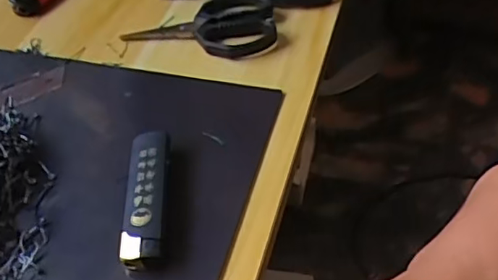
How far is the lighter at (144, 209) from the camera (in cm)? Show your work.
Opposite edges: (154, 131), (137, 269)
True size ≈ 6.8 cm
Apparent size = √((154 − 137)² + (269 − 131)²) = 139 px
Focal length ≈ 570 px
Depth = focal length × true size ÷ apparent size = 570 × 6.8 ÷ 139 = 27.9 cm
